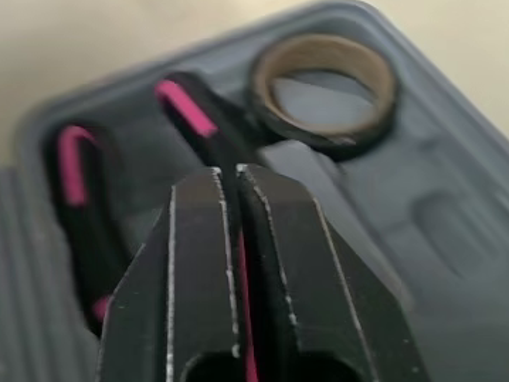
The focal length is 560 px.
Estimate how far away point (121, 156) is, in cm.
15.7
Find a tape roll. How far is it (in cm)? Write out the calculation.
Location: (308, 51)
Edges: (255, 61), (392, 120)
Apparent span = sqrt((392 - 255)**2 + (120 - 61)**2) = 149 px
Actual span ~ 4.1 cm
Distance = focal length * actual span / apparent span = 560 * 4.1 / 149 = 15.4 cm
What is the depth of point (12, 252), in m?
0.134
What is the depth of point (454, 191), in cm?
13.5
